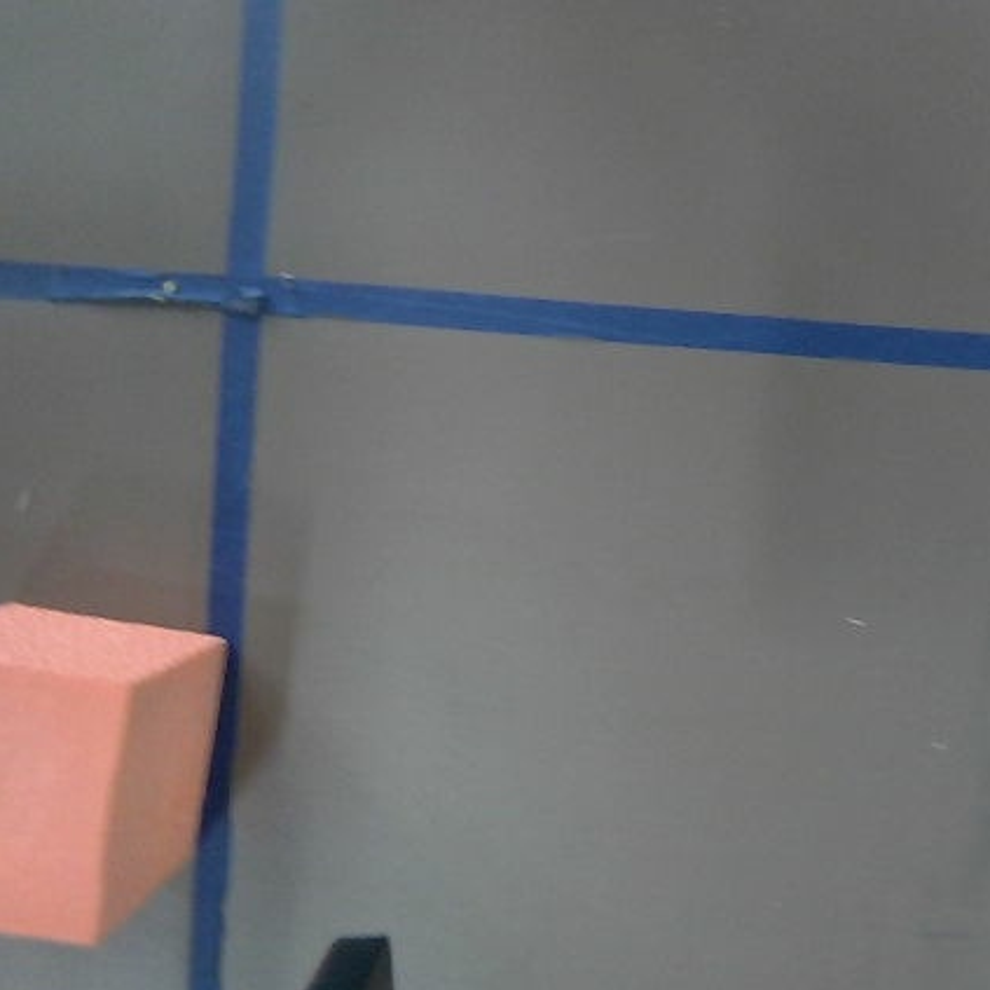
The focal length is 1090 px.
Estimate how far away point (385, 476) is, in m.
0.295
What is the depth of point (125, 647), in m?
0.271
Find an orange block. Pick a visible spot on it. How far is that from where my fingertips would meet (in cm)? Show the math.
Where the fingertips would meet: pixel (717, 956), depth ≈ 16.0 cm
Orange block: pixel (47, 736), depth ≈ 24.1 cm
Ahead = object depth - fingertip depth = 24.1 - 16.0 = 8.1 cm
Right of the fingertips ≈ -14.2 cm
Down from the fingertips ≈ -2.0 cm
Total distance = √(ahead² + right² + down²) = √(8.1² + (-14.2)² + (-2.0)²) = 16.5 cm
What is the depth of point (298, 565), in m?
0.297
